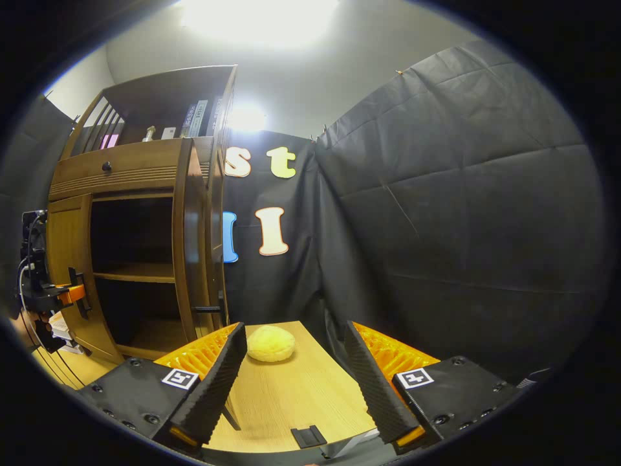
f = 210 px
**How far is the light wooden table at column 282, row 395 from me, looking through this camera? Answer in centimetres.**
40.0 cm

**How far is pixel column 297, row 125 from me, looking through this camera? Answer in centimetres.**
142.3 cm

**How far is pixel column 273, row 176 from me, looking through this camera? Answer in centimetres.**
129.6 cm

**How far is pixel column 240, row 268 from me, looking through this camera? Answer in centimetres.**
112.9 cm

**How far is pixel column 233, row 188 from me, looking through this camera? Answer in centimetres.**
116.2 cm

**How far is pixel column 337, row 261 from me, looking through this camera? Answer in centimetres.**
105.7 cm

